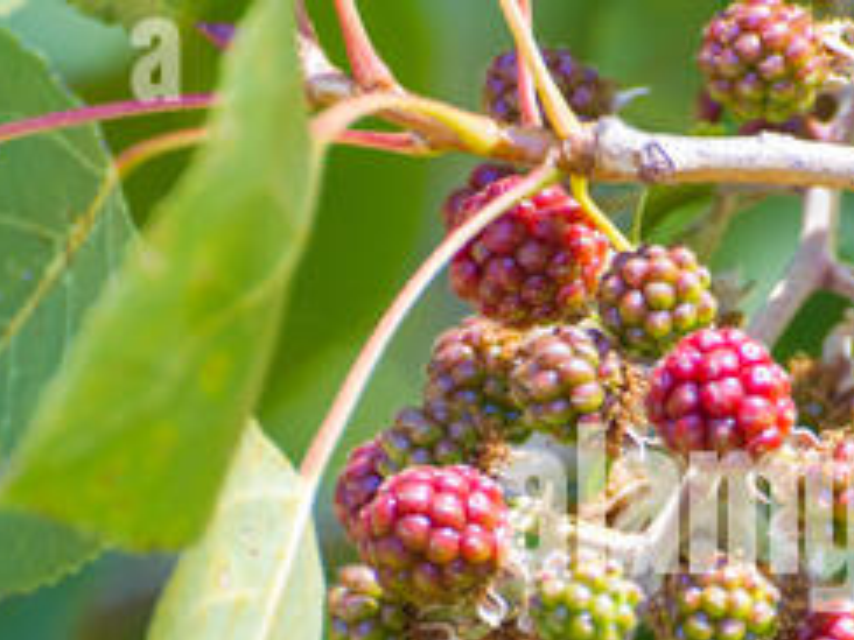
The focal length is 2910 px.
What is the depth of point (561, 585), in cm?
24.9
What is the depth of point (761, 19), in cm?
27.7
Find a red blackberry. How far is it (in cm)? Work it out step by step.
Location: (526, 253)
Endpoints: (446, 211), (593, 292)
Size in pixels = √((593 - 446)² + (292 - 211)²) = 168 px
Real size ≈ 1.5 cm
Depth = focal length · real size / size in pixels = 2910 · 1.5 / 168 = 26.0 cm
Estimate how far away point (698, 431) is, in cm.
25.1
